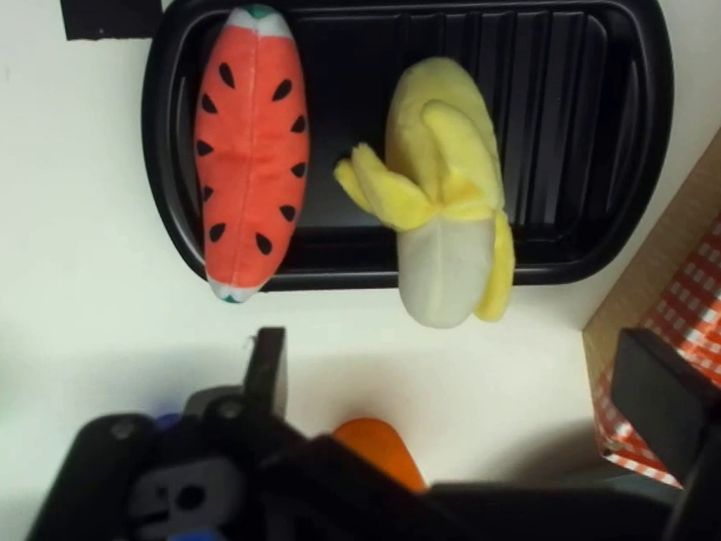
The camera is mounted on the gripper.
Prompt: Is the black plate at (567, 136) located more distant from the camera compared to the watermelon at (250, 162)?
Response: Yes.

Prompt: If you measured from the camera, how much farther would the checkered box at (642, 276) be than the banana at (447, 152), in cm? Answer in a sentence.
Response: Subtracting the depth of the banana at (447, 152) from that of the checkered box at (642, 276) gives 7.7cm.

Prompt: How far away does the surface at (660, 421) sit from the point where this was shot, in cm? Answer in a sentence.
Response: The distance from the camera to the surface at (660, 421) is 14.0cm.

Prompt: Which is at a greater distance from the camera, the surface at (528, 406) or the surface at (148, 25)? Answer in a sentence.
Response: Of the surface at (528, 406) and the surface at (148, 25), the one farther from the camera is the surface at (528, 406).

Prompt: Find the distance between the surface at (517, 69) and the camera. (in cm) Answer in a sentence.
Response: In camera coordinates, the surface at (517, 69) has a depth of 31.5cm.

Prompt: Looking at this photo, what's the depth of the surface at (294, 30), in cm? Answer in a sentence.
Response: The camera depth at the surface at (294, 30) is 30.2cm.

